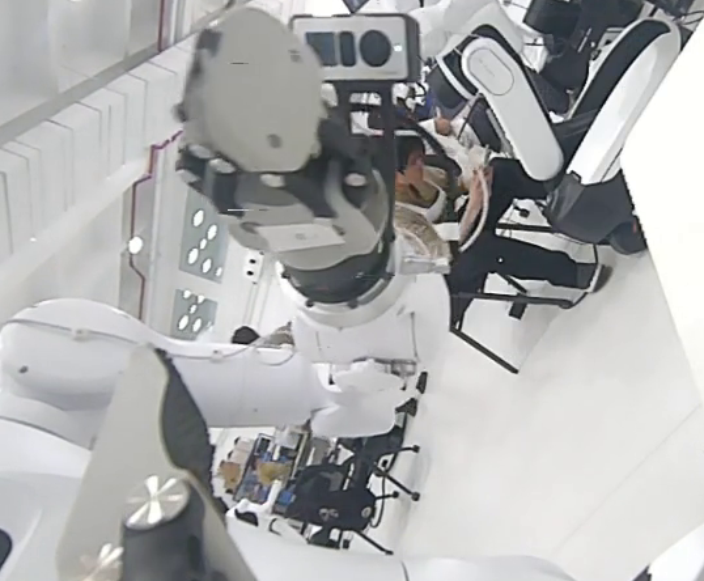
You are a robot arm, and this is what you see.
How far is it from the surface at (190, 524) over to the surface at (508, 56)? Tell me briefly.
approx 1.74m
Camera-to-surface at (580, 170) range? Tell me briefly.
Roughly 1.79m.
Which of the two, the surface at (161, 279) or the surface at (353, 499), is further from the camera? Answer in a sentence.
The surface at (161, 279), it's more distant.
